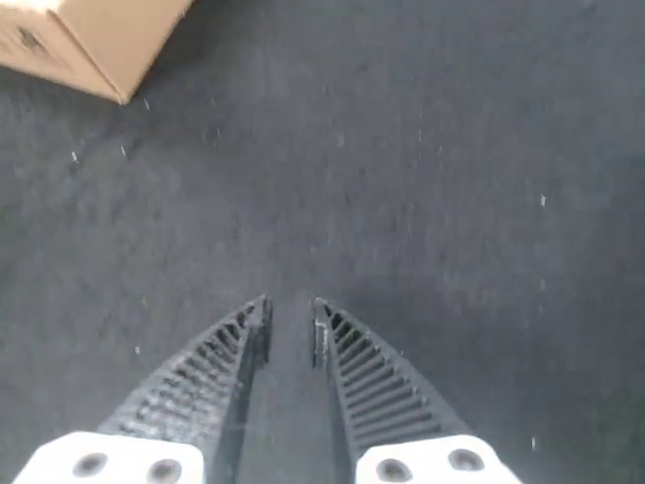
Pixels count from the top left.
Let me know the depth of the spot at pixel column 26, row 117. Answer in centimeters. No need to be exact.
20
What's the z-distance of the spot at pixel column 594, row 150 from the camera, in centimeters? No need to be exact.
16
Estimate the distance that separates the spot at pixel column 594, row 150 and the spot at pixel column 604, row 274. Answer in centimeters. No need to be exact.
4
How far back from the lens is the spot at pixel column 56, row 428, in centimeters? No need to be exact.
17
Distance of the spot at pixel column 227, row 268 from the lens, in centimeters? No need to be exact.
17
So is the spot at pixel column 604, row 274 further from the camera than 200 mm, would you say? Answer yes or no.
No
